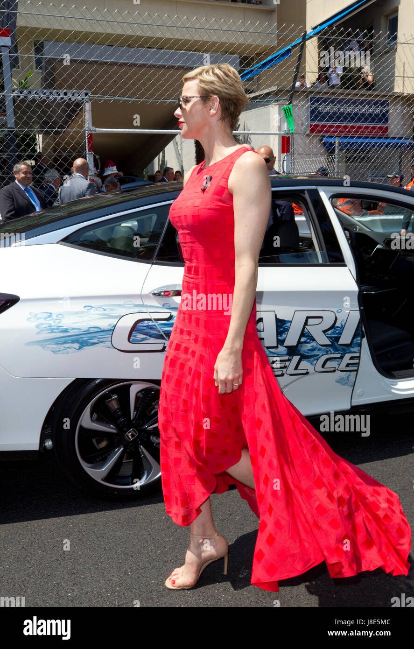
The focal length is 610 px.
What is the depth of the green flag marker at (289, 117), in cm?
793.0
